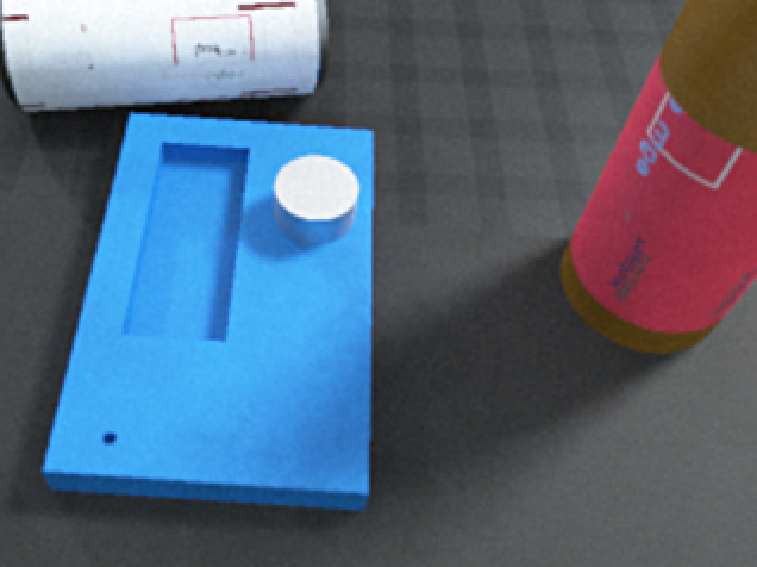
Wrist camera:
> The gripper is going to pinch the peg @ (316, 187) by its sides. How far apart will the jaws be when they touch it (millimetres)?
31
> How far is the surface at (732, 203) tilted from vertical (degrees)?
0
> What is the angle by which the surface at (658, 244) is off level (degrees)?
90
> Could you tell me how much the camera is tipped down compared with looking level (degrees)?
55
